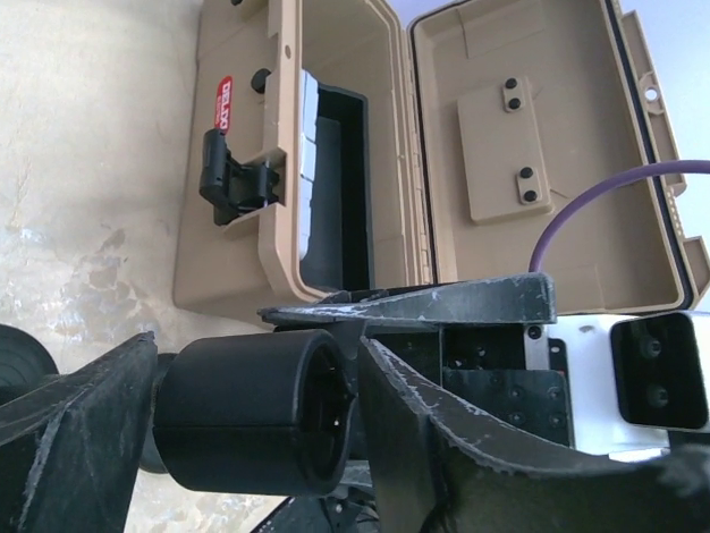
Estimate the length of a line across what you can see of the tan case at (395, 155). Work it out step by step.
True size ≈ 47.8 cm
Opposite edges: (189, 155), (676, 155)
Apparent size = 676 − 189 = 487 px
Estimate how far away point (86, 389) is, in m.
0.096
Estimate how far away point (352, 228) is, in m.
0.599
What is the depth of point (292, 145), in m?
0.408
